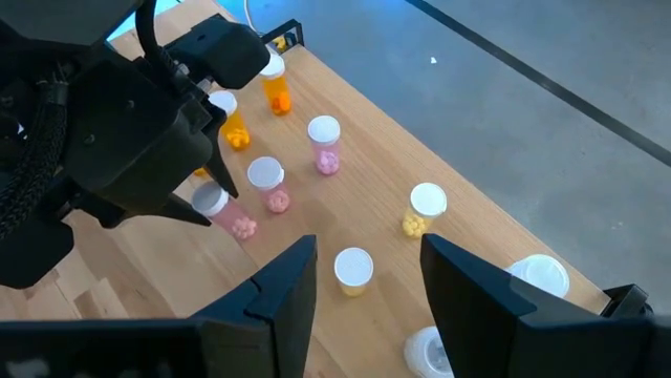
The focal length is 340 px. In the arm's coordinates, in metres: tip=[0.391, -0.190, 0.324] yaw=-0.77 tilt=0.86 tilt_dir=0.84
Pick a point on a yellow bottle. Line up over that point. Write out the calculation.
Yellow bottle: at (234, 131)
Spot straight below the gripper: (367, 322)
Offset right in the picture ~ -0.123 m
Offset up in the picture ~ 0.169 m
Picture right, in the arm's axes = (cos(yaw), sin(yaw)) = (cos(-0.77), sin(-0.77)) = (0.718, -0.696)
Picture up, in the arm's axes = (-sin(yaw), cos(yaw)) = (0.696, 0.718)
Move = offset right * picture right + offset up * picture up = -0.123 * (0.718, -0.696) + 0.169 * (0.696, 0.718) = (0.029, 0.207) m
Goal = tip + move = (0.391, -0.190) + (0.029, 0.207) = (0.420, 0.017) m
Distance to move = sqrt(0.029**2 + 0.207**2) = 0.209 m
Lined up before the move (within 0.02 m)? 0.209 >= 0.02, so no
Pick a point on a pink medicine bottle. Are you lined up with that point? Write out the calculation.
Pink medicine bottle: at (264, 171)
Spot straight below the gripper: (367, 322)
Offset right in the picture ~ -0.077 m
Offset up in the picture ~ 0.101 m
Picture right, in the arm's axes = (cos(yaw), sin(yaw)) = (cos(-0.77), sin(-0.77)) = (0.718, -0.696)
Picture up, in the arm's axes = (-sin(yaw), cos(yaw)) = (0.696, 0.718)
Move = offset right * picture right + offset up * picture up = -0.077 * (0.718, -0.696) + 0.101 * (0.696, 0.718) = (0.015, 0.126) m
Goal = tip + move = (0.391, -0.190) + (0.015, 0.126) = (0.406, -0.064) m
Distance to move = sqrt(0.015**2 + 0.126**2) = 0.127 m
Lined up (within 0.02 m)? 0.127 >= 0.02, so no
